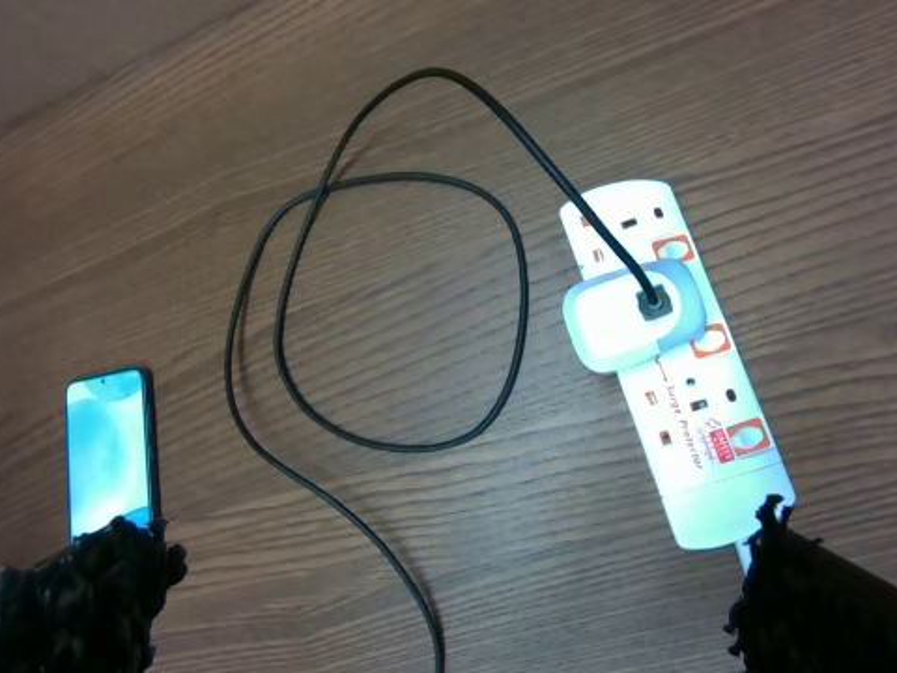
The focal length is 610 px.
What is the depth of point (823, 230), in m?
0.34
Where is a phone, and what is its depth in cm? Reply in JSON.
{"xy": [111, 399], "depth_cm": 45.0}
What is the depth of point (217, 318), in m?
0.44
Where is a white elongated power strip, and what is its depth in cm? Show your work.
Position in the image: (703, 430)
Endpoints: (621, 382), (733, 341)
Apparent size = sqrt((733 - 621)^2 + (382 - 341)^2) = 119 px
Physical size ≈ 6.4 cm
Depth = focal length * physical size / apparent size = 610 * 6.4 / 119 = 32.8 cm
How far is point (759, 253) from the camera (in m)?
0.35
